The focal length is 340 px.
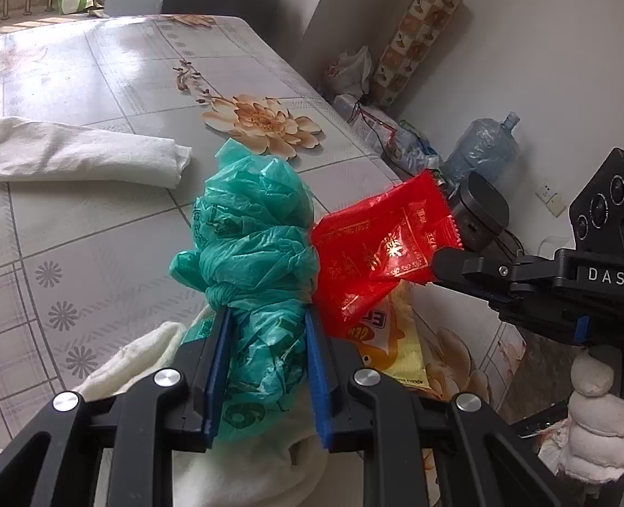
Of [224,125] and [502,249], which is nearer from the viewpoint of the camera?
[224,125]

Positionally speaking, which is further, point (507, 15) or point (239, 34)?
point (507, 15)

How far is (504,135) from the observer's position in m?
1.205

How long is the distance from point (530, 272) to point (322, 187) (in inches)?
6.42

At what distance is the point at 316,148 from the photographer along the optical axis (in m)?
0.281

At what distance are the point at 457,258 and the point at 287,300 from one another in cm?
9.7

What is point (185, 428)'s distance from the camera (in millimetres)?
61

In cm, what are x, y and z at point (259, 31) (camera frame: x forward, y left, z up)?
(108.5, 18.0, 85.5)

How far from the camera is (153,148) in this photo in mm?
186

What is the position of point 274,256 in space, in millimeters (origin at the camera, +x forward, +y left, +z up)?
(114, 13, -1)

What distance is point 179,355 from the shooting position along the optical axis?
8.5 cm

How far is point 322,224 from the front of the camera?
0.550 ft

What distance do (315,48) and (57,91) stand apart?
1301 mm

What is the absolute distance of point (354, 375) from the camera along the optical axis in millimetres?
79

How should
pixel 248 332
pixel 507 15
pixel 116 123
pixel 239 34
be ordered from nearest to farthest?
pixel 248 332, pixel 116 123, pixel 239 34, pixel 507 15

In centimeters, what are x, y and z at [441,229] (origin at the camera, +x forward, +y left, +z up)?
(17.0, -6.9, 1.2)

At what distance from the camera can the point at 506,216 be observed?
1145 mm

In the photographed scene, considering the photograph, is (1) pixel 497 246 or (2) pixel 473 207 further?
(1) pixel 497 246

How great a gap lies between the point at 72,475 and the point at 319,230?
145 millimetres

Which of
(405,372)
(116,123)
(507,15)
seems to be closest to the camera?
(405,372)

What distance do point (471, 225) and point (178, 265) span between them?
119.2cm

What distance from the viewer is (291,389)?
0.328ft

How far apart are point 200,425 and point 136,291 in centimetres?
10.4
